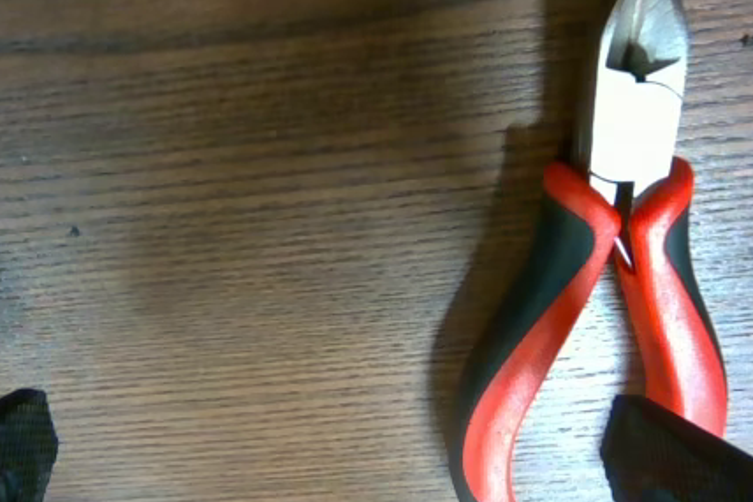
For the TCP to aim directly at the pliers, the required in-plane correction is four centimetres to the right and four centimetres up.
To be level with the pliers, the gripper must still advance one centimetre.
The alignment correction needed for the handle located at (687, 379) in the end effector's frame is six centimetres to the right and zero centimetres up.
